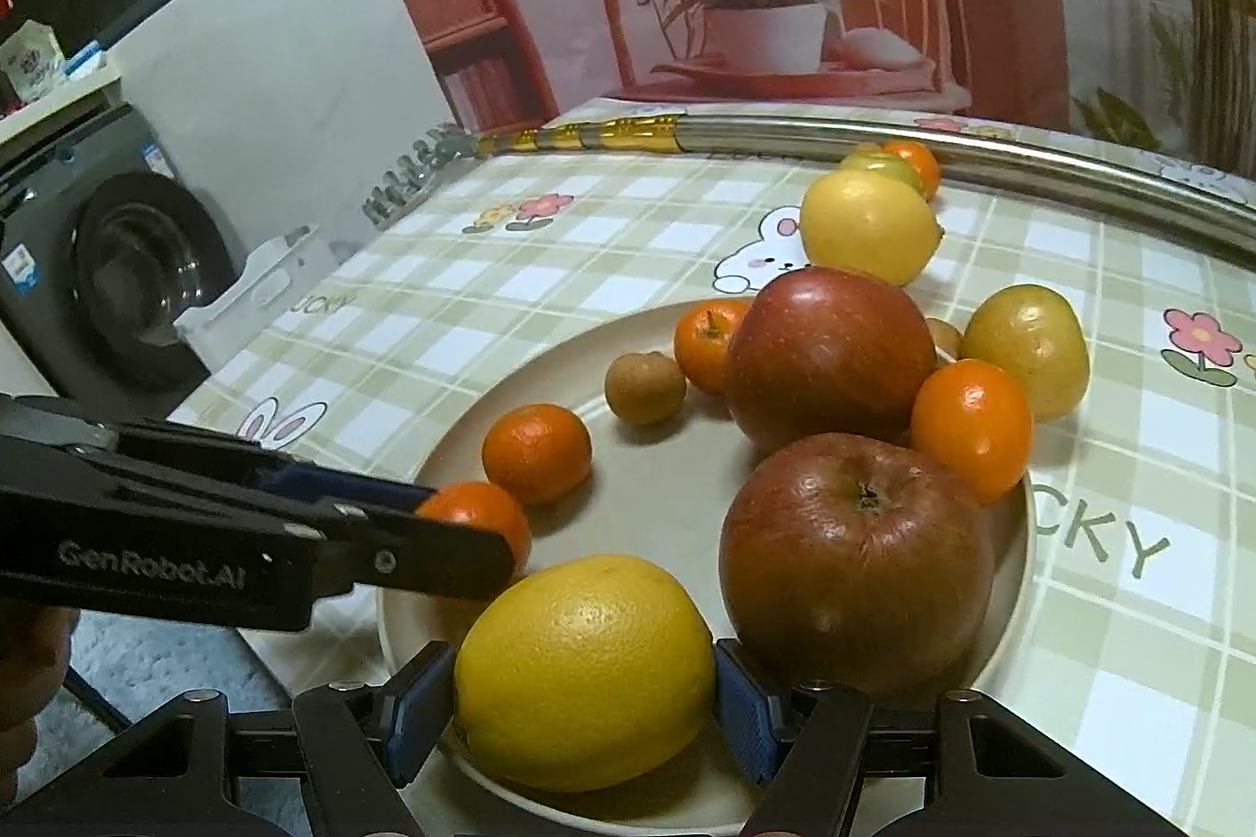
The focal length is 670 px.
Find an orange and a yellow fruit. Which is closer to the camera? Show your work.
Orange: pixel (973, 419), depth ≈ 15.0 cm
Yellow fruit: pixel (586, 673), depth ≈ 11.7 cm
Compare the depths: 11.7 < 15.0
Answer: yellow fruit
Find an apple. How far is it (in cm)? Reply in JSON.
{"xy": [854, 548], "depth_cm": 12.6}
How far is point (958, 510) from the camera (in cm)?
12.6
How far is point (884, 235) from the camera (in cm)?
24.1
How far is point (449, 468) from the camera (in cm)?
24.0
